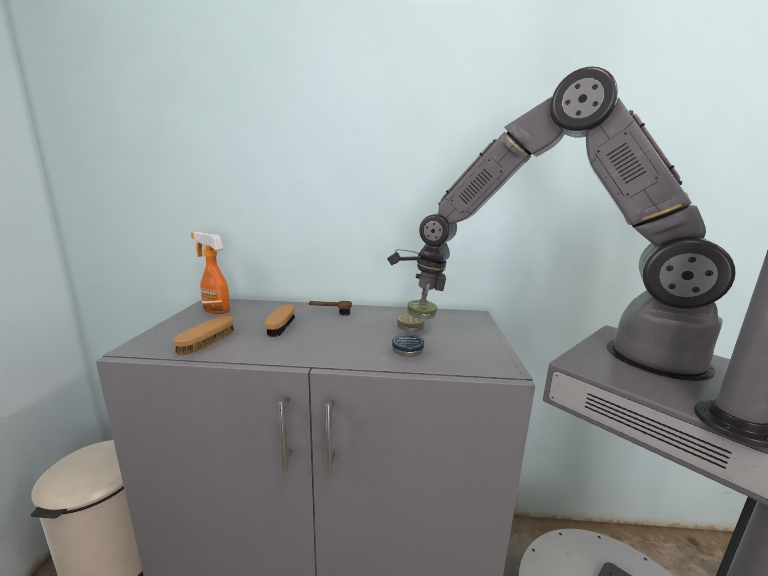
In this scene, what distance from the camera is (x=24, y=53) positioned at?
965 millimetres

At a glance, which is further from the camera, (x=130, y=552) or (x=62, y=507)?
(x=130, y=552)

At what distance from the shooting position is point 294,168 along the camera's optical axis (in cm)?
100.9

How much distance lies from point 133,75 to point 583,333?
58.91 inches

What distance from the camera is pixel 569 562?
0.906 m

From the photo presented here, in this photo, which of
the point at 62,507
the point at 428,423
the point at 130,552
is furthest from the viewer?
the point at 130,552

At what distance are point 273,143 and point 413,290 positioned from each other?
585 mm

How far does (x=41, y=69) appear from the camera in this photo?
3.194 feet

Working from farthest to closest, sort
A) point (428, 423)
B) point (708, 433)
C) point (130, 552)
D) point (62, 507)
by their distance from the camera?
point (130, 552) → point (62, 507) → point (428, 423) → point (708, 433)

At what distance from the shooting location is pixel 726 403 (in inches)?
18.22

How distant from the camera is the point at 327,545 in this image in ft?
2.753

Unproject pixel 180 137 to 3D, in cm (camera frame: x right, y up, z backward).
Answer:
(-57.8, 42.7, -100.3)

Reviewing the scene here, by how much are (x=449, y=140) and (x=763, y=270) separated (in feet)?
2.354

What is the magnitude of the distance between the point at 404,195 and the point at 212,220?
0.581m

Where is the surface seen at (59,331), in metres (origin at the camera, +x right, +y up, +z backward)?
(-1.032, -0.138, -1.123)

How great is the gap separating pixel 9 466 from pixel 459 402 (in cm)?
126.9

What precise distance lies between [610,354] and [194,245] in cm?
112.6

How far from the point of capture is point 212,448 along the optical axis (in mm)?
778

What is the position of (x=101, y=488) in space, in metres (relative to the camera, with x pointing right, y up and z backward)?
(-0.750, -0.532, -0.937)

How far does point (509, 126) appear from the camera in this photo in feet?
2.186

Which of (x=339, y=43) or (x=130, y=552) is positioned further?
(x=130, y=552)

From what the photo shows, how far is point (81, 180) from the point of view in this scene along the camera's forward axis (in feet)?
3.456

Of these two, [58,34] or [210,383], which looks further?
[58,34]
